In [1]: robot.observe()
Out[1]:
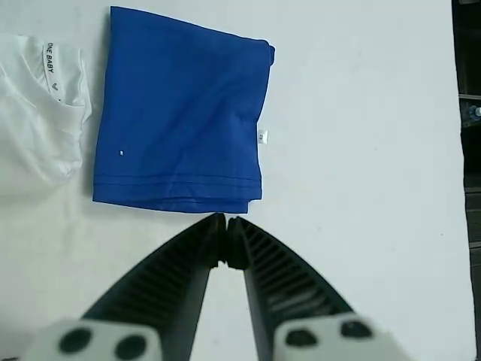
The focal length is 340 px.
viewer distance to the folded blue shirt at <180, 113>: 0.290 metres
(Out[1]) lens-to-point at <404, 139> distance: 0.405 metres
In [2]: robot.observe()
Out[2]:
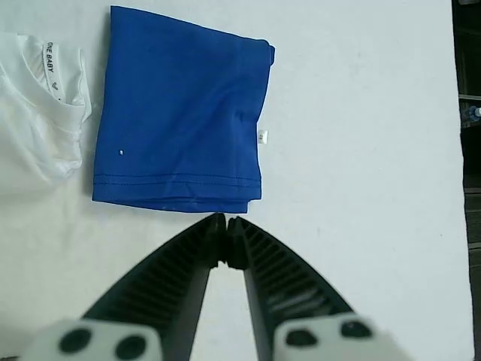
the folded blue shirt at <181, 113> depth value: 0.289 metres
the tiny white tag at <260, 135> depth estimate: 0.336 metres
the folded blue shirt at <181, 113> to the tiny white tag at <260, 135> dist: 0.085 metres
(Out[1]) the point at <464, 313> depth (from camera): 0.419 metres
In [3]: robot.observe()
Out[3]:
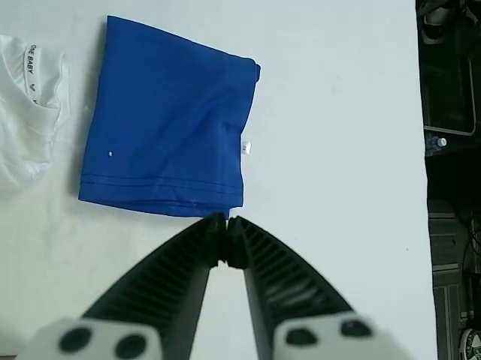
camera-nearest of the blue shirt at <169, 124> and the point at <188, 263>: the point at <188, 263>
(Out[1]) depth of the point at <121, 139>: 0.272 metres
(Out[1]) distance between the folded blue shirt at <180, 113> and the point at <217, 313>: 0.182 metres
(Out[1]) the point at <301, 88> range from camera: 0.360 metres
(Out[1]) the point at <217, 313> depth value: 0.310 metres
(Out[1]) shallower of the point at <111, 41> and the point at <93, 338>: the point at <93, 338>
